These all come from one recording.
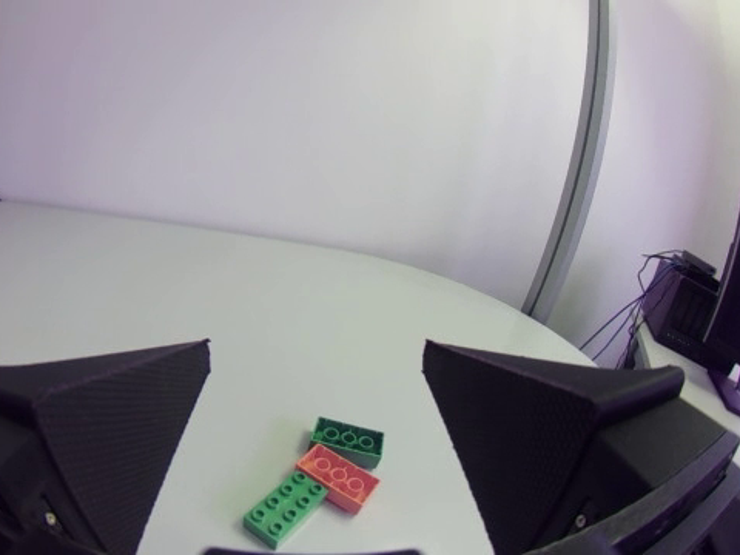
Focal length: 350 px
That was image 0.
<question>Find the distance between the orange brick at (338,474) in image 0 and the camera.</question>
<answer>9.9in</answer>
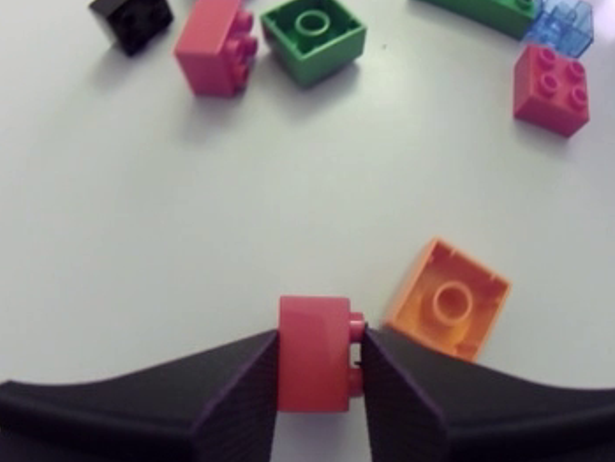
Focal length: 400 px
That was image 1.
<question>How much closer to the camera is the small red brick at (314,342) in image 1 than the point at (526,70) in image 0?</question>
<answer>22.9in</answer>
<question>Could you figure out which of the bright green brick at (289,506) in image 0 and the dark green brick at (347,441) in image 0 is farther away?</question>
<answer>The dark green brick</answer>
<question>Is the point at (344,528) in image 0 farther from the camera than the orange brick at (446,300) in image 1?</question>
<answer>Yep</answer>
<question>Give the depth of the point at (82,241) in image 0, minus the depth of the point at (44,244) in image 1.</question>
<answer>14.2in</answer>
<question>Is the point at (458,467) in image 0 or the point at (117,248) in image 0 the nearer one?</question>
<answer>The point at (458,467) in image 0</answer>
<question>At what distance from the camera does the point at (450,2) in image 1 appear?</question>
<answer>6.5in</answer>
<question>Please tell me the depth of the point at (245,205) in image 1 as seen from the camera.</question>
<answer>5.9in</answer>
